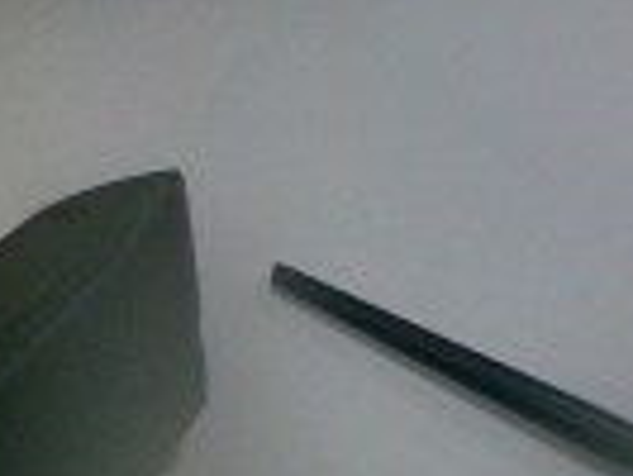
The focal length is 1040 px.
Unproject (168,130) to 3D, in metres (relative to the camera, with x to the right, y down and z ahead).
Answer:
(-0.039, -0.030, 0.306)

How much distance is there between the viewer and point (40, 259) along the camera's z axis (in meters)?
0.084

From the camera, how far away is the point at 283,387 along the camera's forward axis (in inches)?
8.98

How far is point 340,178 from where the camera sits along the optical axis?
271 millimetres

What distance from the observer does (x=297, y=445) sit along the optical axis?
216 millimetres

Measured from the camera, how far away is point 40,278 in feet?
0.265

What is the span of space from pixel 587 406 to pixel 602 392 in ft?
0.034

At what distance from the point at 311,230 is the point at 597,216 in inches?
2.75

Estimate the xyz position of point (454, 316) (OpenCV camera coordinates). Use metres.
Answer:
(0.030, 0.017, 0.227)

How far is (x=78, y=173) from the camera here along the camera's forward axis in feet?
0.994

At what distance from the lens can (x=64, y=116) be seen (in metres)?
0.324

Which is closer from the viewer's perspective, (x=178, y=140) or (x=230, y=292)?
(x=230, y=292)

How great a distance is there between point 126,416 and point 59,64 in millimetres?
278

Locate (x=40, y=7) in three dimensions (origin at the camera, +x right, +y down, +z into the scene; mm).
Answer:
(-91, -80, 378)

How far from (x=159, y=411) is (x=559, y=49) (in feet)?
0.728

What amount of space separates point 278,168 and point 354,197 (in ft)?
0.087

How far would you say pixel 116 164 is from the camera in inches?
11.84

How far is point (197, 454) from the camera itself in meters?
0.222

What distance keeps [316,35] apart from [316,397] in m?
0.138
